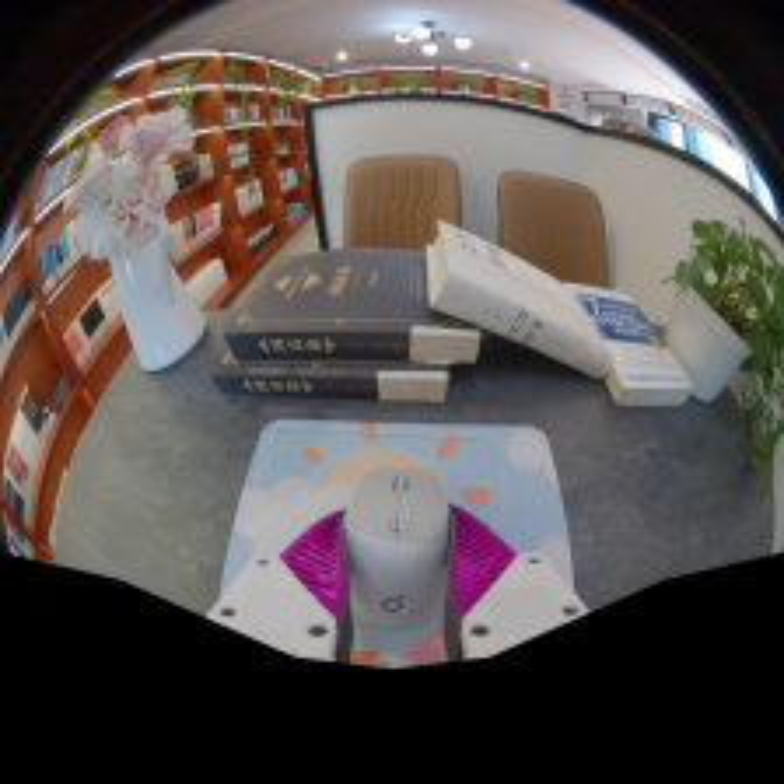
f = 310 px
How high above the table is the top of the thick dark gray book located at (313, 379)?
3.2cm

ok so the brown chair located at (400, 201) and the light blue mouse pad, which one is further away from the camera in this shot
the brown chair

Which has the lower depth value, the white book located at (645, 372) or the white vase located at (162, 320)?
the white book

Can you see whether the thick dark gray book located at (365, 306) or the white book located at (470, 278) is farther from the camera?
the thick dark gray book

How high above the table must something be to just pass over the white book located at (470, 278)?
11.1cm

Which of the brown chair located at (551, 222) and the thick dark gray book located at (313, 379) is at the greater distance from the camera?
the brown chair

